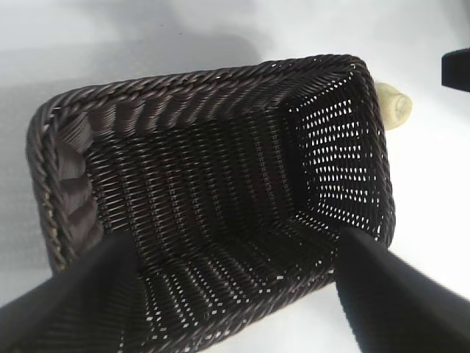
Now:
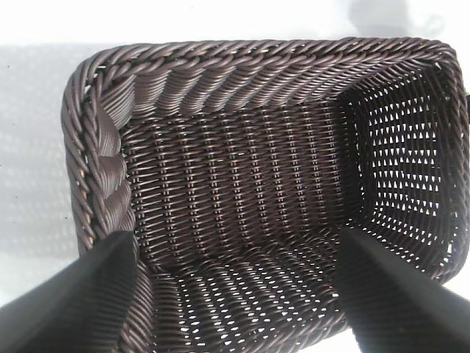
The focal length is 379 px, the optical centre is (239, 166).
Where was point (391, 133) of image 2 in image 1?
[325, 134]
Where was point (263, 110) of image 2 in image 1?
[211, 124]
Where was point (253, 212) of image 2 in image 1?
[210, 213]
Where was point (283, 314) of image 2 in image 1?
[234, 297]
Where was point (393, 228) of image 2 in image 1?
[334, 216]
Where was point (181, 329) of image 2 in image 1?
[147, 318]
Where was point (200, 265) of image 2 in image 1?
[165, 264]
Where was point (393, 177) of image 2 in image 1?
[331, 171]
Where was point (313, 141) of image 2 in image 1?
[259, 146]
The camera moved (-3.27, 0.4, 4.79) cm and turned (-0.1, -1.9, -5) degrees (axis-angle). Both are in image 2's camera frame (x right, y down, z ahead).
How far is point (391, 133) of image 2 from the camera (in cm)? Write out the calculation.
Match in image 1: (325, 134)
Lens distortion: small
With the camera's turn undone = (325, 134) rotated by (0.1, 1.9, 5) degrees = (341, 141)
Disparity in x = 341 − 391 = -50 px
Pixels from centre = 341 − 239 = 102 px
Depth = (focal length × move right − pixels from centre × move ahead) / disparity = (379 × (-3.27) − 102 × 4.79) / (-50) = (-1239.33 − 488.58) / (-50) = -1727.91 / (-50) = 34.6 cm
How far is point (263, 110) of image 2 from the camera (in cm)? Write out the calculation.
Match in image 1: (211, 124)
Lens distortion: small
With the camera's turn undone = (211, 124) rotated by (0.1, 1.9, 5) degrees = (227, 122)
Disparity in x = 227 − 263 = -36 px
Pixels from centre = 227 − 239 = -12 px
Depth = (focal length × move right − pixels from centre × move ahead) / disparity = (379 × (-3.27) − (-12) × 4.79) / (-36) = (-1239.33 − (-57.48)) / (-36) = -1181.85 / (-36) = 32.8 cm
